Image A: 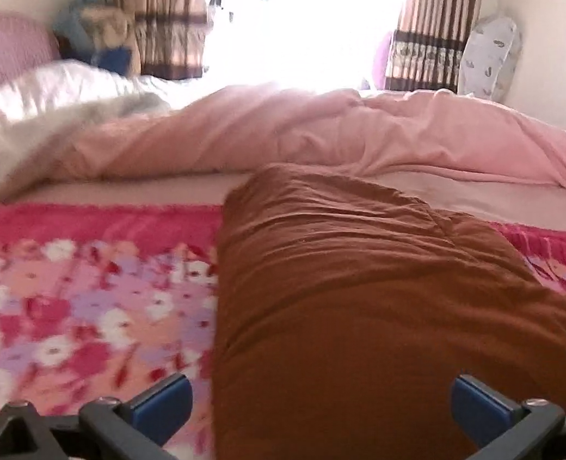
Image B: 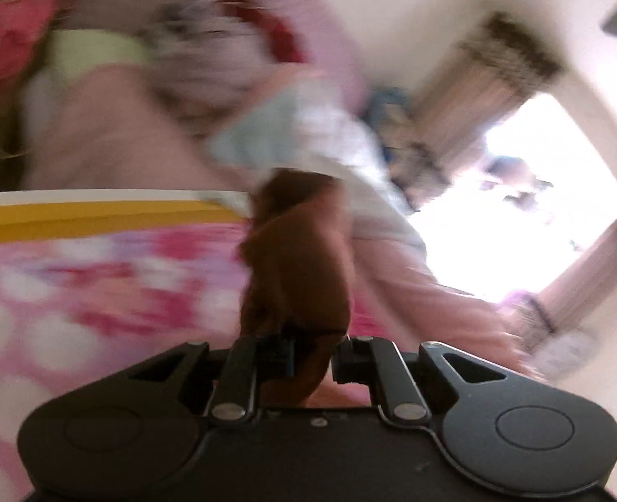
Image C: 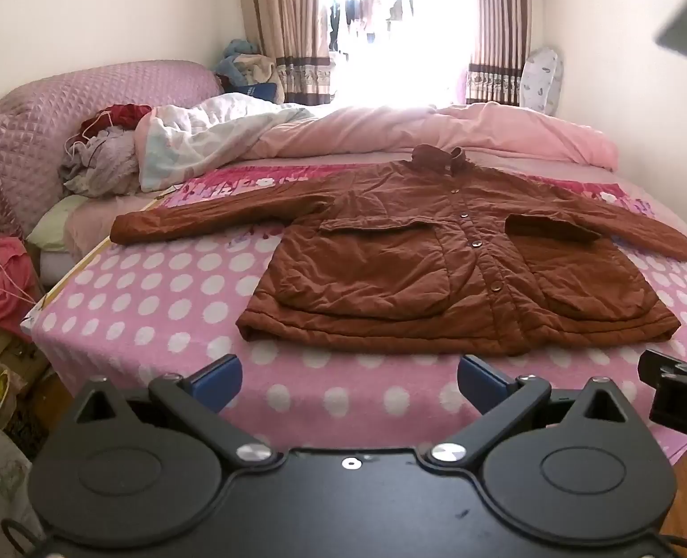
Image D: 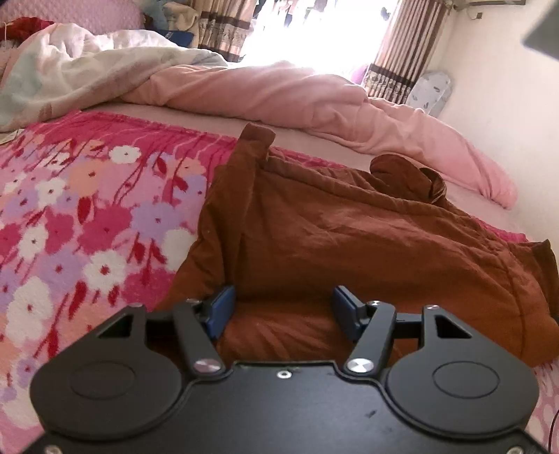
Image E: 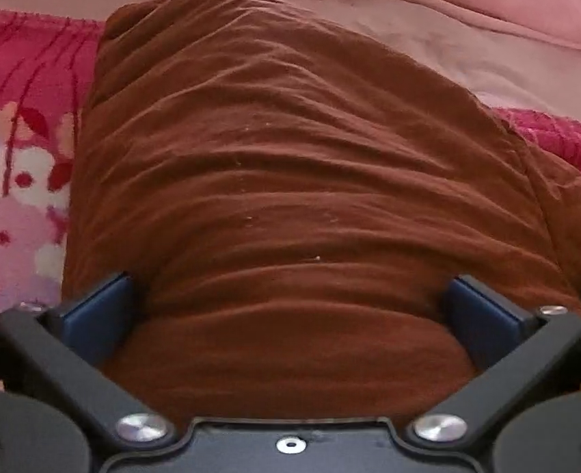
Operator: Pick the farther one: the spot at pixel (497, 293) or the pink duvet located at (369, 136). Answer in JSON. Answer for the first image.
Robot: {"result": "pink duvet located at (369, 136)"}
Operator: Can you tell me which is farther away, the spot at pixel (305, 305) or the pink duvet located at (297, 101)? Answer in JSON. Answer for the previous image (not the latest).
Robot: {"result": "pink duvet located at (297, 101)"}
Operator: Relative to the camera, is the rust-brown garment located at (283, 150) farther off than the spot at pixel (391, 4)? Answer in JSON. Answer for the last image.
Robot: {"result": false}
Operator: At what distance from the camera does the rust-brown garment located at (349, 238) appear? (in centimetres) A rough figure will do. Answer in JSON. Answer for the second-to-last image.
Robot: {"result_cm": 17}
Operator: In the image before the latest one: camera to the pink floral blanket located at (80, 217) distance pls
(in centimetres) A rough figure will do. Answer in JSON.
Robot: {"result_cm": 19}
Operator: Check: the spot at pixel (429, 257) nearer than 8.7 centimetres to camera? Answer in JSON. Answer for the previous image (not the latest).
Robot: {"result": false}
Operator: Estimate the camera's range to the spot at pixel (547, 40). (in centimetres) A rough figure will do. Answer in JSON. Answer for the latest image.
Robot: {"result_cm": 70}
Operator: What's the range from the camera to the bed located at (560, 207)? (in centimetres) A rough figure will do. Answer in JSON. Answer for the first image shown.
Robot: {"result_cm": 74}
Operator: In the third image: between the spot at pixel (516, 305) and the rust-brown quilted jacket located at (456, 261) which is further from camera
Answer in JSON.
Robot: {"result": "rust-brown quilted jacket located at (456, 261)"}
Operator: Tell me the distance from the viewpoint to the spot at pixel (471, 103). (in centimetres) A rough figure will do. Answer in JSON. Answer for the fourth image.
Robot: {"result_cm": 163}
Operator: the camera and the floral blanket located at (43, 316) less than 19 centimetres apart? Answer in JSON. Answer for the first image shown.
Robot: {"result": false}
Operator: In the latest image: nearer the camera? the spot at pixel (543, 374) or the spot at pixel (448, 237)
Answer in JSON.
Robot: {"result": "spot at pixel (543, 374)"}
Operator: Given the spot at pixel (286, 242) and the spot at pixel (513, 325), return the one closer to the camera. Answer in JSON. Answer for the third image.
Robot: {"result": "spot at pixel (513, 325)"}
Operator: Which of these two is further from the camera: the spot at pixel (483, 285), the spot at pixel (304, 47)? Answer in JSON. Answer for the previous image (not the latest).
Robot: {"result": "spot at pixel (304, 47)"}
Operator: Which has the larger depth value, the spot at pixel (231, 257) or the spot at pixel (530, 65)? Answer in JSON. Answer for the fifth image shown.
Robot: {"result": "spot at pixel (530, 65)"}
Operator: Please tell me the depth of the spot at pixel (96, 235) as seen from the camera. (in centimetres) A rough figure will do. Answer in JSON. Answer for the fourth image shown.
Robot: {"result_cm": 18}
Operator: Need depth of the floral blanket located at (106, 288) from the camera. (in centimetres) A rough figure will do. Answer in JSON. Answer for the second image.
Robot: {"result_cm": 23}
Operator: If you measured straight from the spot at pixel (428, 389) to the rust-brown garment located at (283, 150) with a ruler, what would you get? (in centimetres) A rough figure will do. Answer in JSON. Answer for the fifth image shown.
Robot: {"result_cm": 8}
